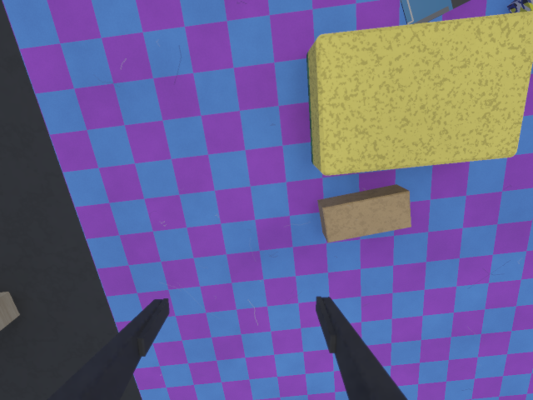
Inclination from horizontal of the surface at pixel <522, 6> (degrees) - 90 deg
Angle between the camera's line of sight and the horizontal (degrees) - 73 deg
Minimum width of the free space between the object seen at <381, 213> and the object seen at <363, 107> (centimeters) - 2 cm
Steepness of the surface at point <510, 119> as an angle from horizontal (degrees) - 0 deg
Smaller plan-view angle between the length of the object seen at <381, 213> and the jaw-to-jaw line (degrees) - 11 deg
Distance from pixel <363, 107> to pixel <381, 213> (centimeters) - 7 cm
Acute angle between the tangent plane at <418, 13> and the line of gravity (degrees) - 90 deg
